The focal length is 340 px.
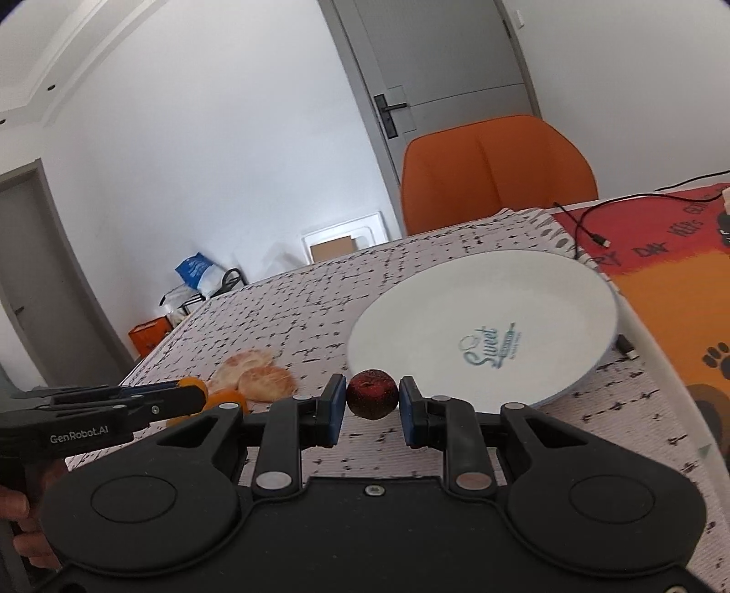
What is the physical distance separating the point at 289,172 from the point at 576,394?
182.0 cm

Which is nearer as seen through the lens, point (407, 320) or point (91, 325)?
point (407, 320)

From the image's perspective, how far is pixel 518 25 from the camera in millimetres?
1124

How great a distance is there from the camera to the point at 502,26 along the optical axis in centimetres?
120.3

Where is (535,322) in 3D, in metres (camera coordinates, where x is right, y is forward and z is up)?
(0.131, 0.258, -0.017)

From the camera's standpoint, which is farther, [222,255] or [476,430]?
[222,255]

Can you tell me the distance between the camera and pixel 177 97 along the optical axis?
1.533 meters

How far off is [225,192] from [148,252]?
2.696 feet

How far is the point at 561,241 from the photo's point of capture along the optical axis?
1.182 feet

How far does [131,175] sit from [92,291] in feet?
3.714

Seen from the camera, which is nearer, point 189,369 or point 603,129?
point 189,369

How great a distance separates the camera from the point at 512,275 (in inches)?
11.77

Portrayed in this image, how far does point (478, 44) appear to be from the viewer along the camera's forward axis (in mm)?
1275

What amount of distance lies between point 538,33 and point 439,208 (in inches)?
44.13

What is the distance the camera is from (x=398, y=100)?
1.476m

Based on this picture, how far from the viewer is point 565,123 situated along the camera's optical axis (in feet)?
3.873

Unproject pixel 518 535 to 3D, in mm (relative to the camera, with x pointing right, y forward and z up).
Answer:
(22, 41, -37)

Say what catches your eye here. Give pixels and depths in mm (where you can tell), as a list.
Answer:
- black cable (600,239)
- white plate (547,283): 270 mm
- dark red fruit (372,400): 126 mm
